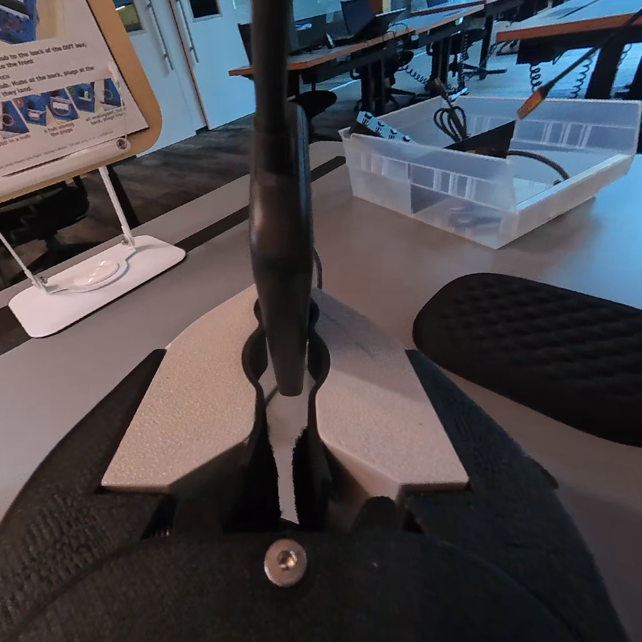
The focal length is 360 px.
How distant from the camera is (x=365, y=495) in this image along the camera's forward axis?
68mm

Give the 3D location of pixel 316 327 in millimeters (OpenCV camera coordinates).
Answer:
(-2, 2, 102)

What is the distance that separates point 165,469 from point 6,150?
473 millimetres

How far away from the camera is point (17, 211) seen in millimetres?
1306

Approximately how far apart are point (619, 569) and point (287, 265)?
0.237 metres

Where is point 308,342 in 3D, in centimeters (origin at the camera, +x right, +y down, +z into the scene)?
(-0.5, 0.6, 10.5)

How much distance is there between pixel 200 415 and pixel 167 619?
3.6 cm

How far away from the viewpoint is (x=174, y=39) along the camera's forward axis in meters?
4.076

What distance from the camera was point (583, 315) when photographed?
30.0 cm

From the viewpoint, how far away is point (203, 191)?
9.399 ft

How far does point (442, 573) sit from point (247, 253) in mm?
476

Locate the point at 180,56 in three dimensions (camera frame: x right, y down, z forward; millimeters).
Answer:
(-1741, -3239, 4189)

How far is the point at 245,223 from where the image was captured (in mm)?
575

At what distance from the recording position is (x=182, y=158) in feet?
12.603

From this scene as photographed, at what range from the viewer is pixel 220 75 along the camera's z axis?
4625mm

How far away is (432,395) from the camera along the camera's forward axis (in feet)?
0.275
